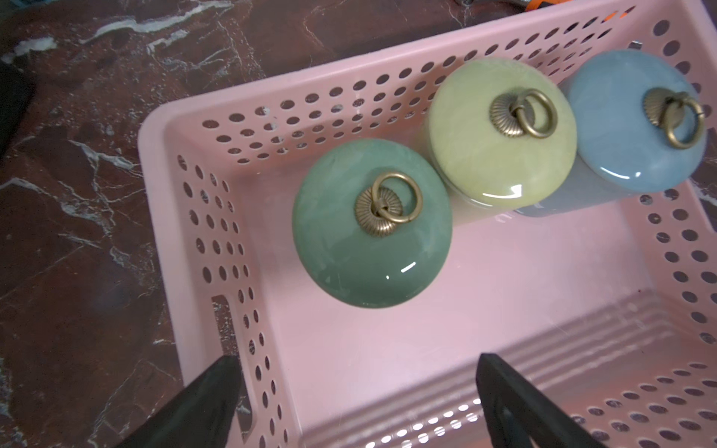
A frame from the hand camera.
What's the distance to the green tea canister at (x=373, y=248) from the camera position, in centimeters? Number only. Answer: 11.2
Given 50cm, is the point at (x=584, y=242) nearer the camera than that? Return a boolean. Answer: True
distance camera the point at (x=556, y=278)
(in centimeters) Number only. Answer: 21.0
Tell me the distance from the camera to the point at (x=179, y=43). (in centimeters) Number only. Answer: 22.3
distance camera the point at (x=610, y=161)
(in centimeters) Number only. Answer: 13.2
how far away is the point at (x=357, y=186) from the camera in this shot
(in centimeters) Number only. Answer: 11.4
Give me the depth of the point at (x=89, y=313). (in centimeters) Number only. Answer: 18.8
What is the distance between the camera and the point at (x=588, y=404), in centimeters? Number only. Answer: 18.4
